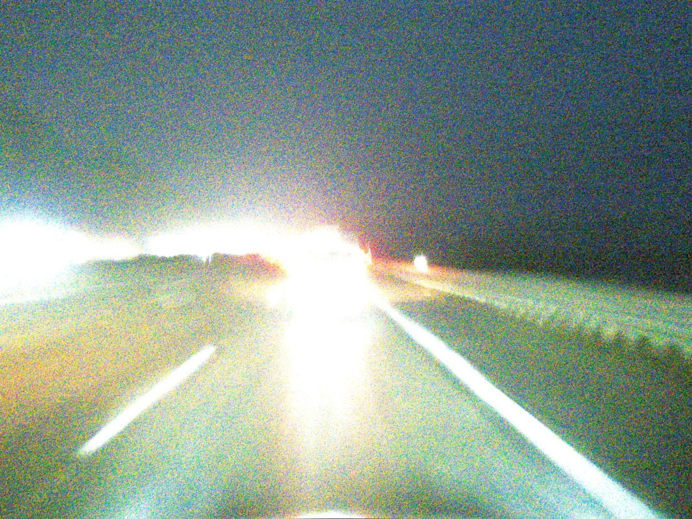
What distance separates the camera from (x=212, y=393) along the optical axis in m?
7.78

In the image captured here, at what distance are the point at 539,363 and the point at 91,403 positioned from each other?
6507 millimetres

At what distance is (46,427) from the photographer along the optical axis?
619 cm

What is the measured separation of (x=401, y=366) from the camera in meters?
10.1

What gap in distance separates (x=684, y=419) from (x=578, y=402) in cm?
109

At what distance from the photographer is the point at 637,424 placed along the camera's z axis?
22.2ft

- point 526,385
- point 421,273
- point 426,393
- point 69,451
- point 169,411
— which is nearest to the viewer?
point 69,451

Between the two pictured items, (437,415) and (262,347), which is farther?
(262,347)

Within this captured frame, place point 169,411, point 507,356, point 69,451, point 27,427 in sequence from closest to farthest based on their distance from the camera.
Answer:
point 69,451 → point 27,427 → point 169,411 → point 507,356

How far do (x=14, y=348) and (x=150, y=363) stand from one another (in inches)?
106

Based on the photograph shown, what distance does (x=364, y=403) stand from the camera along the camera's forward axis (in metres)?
7.59

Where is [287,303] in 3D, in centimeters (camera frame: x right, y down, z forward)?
(-131, 94, 1569)

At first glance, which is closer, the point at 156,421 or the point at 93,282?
the point at 156,421

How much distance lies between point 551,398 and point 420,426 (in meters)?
2.10

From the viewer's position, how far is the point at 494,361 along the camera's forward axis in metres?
10.7

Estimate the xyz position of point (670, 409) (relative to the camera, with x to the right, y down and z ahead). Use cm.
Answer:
(350, 154, 758)

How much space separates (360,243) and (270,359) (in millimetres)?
5708

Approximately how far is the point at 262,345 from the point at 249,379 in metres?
3.27

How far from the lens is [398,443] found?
232 inches

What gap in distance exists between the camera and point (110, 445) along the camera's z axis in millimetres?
5695

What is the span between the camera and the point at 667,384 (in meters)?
9.07

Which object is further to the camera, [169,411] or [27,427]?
[169,411]

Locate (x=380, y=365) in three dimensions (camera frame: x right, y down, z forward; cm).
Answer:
(50, 147, 1018)
